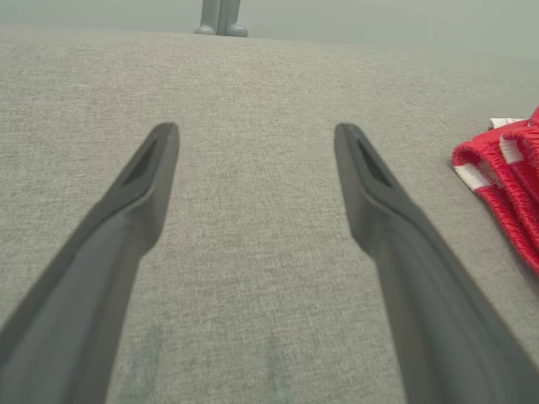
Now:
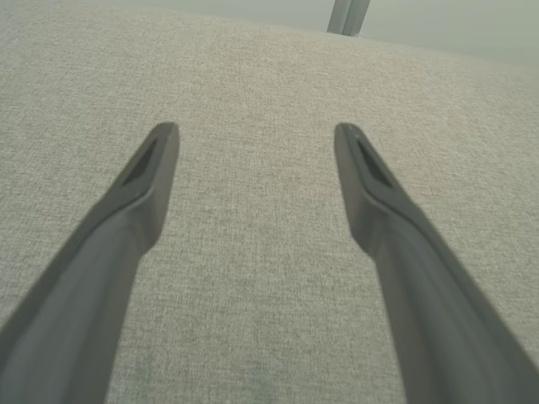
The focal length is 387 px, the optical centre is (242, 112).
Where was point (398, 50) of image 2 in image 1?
[259, 49]
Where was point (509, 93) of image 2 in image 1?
[379, 91]
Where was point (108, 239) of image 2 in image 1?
on the gripper
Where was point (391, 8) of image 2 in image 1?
out of view
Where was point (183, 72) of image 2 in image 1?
out of view
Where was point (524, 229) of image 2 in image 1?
hidden
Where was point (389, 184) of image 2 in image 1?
on the gripper
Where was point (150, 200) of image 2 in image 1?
on the gripper
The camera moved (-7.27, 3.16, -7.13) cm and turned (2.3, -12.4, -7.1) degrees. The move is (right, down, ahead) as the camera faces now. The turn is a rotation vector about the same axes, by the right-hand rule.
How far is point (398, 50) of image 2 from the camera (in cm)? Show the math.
Same point in image 1: (259, 49)
Lens distortion: small
With the camera's turn undone = (259, 49) rotated by (-2.3, 12.4, 7.1) degrees = (352, 71)
Shift in x = 352 - 398 = -46 px
Pixels from centre = 352 - 242 = 110 px
Depth = (focal length * move right - pixels from centre * move ahead) / shift = (387 * (-7.27) - 110 * (-7.13)) / (-46) = (-2813.49 - (-784.3)) / (-46) = -2029.19 / (-46) = 44.1 cm
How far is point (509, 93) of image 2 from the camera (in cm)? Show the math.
Same point in image 1: (379, 91)
Lens distortion: small
With the camera's turn undone = (379, 91) rotated by (-2.3, 12.4, 7.1) degrees = (483, 130)
Shift in y = 130 - 93 = 37 px
Pixels from centre = 130 - 112 = 18 px
Depth = (focal length * move down - pixels from centre * move ahead) / shift = (387 * 3.16 - 18 * (-7.13)) / 37 = (1222.92 - (-128.34)) / 37 = 1351.26 / 37 = 36.5 cm
